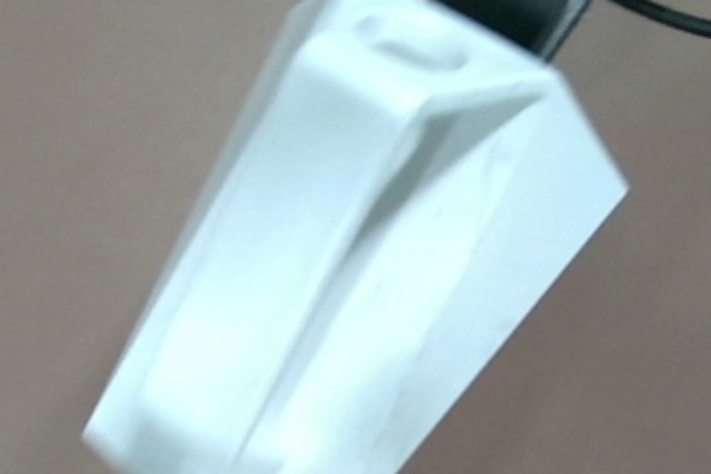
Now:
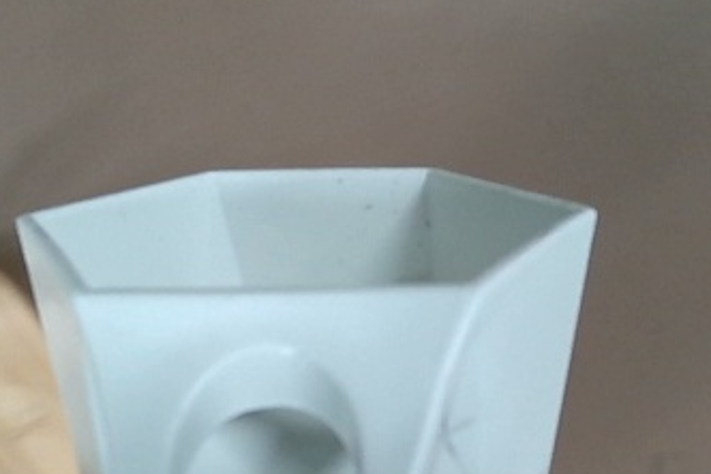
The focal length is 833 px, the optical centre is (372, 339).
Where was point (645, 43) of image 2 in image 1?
hidden
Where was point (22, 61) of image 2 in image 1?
out of view
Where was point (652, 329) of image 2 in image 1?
out of view
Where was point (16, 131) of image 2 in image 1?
out of view
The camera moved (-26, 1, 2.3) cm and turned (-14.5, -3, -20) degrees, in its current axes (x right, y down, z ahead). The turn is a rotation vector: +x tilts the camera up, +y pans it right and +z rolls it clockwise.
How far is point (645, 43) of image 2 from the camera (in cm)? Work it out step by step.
Match in image 1: hidden, so can't triangulate
Estimated depth ≈ 51.2 cm
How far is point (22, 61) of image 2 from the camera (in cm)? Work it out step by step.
Match in image 1: out of view, so can't triangulate
Estimated depth ≈ 45.2 cm
